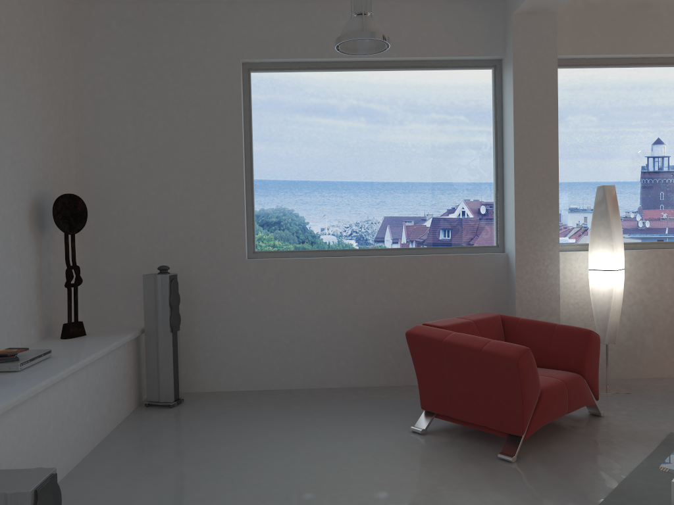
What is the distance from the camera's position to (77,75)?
5196 millimetres

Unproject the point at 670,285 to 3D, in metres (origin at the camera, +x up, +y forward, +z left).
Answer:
(-0.30, 5.44, -3.11)

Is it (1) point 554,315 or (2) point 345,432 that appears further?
(1) point 554,315

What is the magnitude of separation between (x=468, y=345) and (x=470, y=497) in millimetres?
1023

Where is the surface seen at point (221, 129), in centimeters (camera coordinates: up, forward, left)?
(111, 525, 104)

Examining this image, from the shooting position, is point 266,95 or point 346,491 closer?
point 346,491

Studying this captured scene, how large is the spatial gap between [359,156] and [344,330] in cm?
161

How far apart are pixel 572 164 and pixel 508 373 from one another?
107 inches

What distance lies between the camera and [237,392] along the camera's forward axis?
5268 millimetres

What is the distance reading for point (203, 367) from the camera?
17.4ft

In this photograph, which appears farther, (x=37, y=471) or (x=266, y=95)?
(x=266, y=95)

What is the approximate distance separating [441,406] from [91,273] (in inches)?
130

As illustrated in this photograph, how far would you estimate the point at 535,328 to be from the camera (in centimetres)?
450

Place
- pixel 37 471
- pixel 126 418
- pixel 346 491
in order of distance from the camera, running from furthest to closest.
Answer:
pixel 126 418
pixel 346 491
pixel 37 471

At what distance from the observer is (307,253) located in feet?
17.8

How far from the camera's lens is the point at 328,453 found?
12.4 ft

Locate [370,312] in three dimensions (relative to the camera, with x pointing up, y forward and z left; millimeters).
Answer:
(-552, 5354, -311)

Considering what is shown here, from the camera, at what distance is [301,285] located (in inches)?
210

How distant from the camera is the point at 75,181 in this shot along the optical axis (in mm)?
5219

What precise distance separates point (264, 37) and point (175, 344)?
2.82 metres

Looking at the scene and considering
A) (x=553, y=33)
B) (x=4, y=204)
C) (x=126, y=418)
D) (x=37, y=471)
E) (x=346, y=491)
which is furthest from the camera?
(x=553, y=33)

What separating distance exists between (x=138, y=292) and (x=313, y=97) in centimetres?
239

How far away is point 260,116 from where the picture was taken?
5.39m
